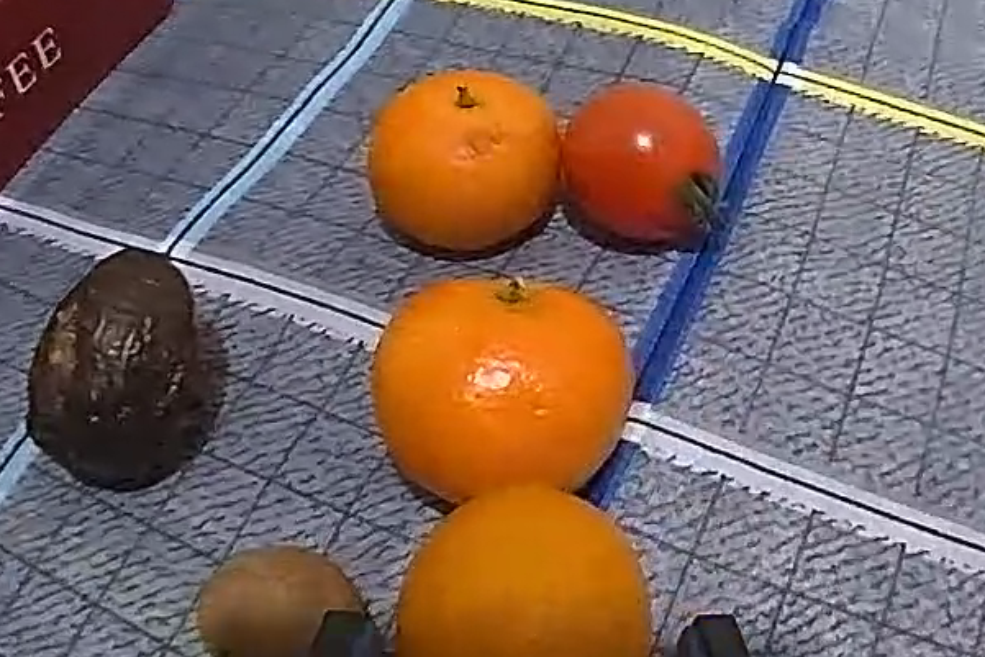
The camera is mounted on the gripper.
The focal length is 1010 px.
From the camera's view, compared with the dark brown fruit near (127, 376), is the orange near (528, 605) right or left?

Right

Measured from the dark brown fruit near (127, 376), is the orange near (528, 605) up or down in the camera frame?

Down

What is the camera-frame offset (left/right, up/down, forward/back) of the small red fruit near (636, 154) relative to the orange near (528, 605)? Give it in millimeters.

Right 20 mm, up 70 mm, forward 62 mm

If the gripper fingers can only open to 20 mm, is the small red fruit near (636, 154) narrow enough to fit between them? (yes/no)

No

